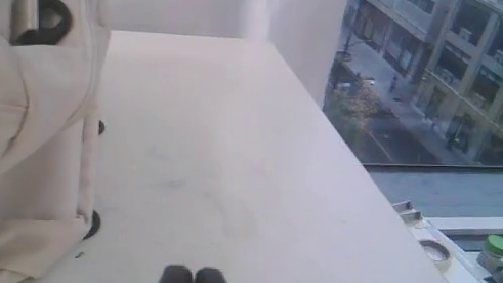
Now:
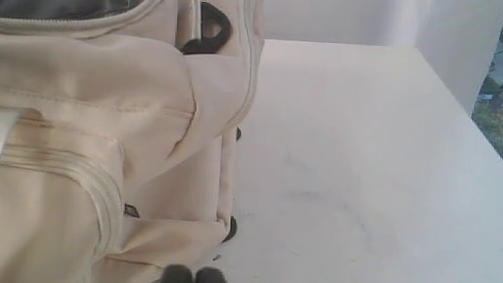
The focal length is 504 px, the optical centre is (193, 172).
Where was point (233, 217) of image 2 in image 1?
[95, 213]
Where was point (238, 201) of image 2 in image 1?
[101, 196]
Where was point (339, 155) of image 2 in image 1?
[200, 143]
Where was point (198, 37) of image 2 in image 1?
[35, 27]
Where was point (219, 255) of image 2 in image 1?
[82, 252]
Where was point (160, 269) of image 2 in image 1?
[16, 273]
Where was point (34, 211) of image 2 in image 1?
out of view
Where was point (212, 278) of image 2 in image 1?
on the gripper
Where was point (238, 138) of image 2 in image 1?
[100, 133]
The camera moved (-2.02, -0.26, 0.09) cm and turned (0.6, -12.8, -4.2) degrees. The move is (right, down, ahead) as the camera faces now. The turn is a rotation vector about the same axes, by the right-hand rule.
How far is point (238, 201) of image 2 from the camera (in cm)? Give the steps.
Same point in image 1: (101, 196)
Lens distortion: small
Without the rotation = (101, 196) rotated by (-0.6, 12.8, 4.2) degrees = (213, 198)
Shift in x = 213 - 238 = -25 px
Pixels from centre = 213 - 193 = 20 px
Depth = (focal length * move right - pixels from centre * move ahead) / shift = (504 * (-2.02) - 20 * 0.09) / (-25) = (-1018.08 - 1.8) / (-25) = -1019.88 / (-25) = 40.8 cm
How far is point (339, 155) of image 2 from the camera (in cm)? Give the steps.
Same point in image 1: (200, 143)
Lens distortion: small
Without the rotation = (200, 143) rotated by (-0.6, 12.8, 4.2) degrees = (317, 152)
Shift in x = 317 - 339 = -22 px
Pixels from centre = 317 - 193 = 124 px
Depth = (focal length * move right - pixels from centre * move ahead) / shift = (504 * (-2.02) - 124 * 0.09) / (-22) = (-1018.08 - 11.16) / (-22) = -1029.24 / (-22) = 46.8 cm
